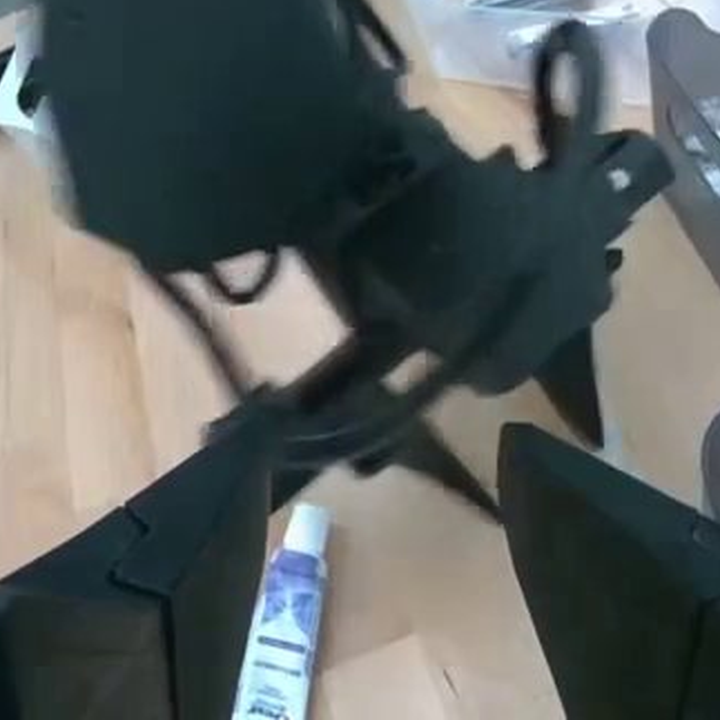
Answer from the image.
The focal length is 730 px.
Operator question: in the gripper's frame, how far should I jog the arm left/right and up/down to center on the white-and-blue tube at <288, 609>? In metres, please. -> Shift 0.027m left and 0.145m down.
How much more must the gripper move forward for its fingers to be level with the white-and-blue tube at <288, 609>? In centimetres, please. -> 12.7cm from the fingertips.
